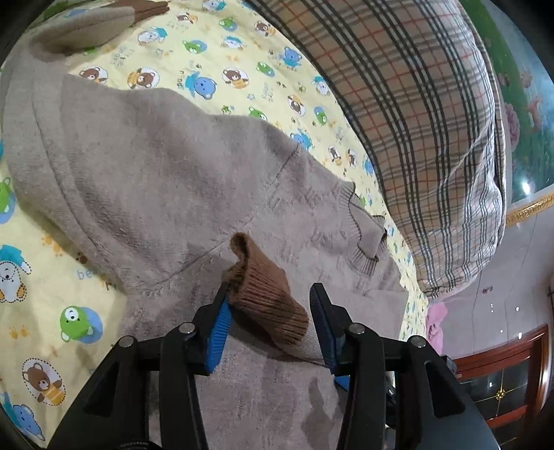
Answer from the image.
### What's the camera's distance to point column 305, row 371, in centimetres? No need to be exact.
18 centimetres.

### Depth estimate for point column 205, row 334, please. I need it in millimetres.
75 millimetres.

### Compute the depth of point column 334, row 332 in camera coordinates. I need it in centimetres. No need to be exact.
8 centimetres.

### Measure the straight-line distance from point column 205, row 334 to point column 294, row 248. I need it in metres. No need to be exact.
0.14 metres.

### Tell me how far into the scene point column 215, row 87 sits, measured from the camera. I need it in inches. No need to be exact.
7 inches.

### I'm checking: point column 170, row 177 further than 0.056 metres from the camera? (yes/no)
Yes.

